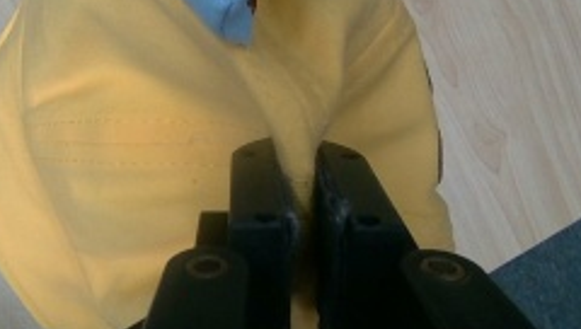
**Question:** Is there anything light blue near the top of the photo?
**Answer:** Yes, there is a light blue patch near the top.

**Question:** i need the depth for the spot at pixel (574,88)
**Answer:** Estimated at 39.1 centimeters.

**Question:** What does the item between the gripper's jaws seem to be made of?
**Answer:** It seems to be made of fabric.

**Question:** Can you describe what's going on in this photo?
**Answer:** A black gripper has its two jaws around a fold of a yellow fabric item with lines of stitching on it. Some light blue shows at the top, and the item lies on a pale wood-look surface. A dark blue area is visible in the bottom right corner.

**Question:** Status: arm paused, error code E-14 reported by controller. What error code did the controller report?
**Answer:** Error code E-14.

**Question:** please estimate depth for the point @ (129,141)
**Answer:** That's 13.3 centimeters.

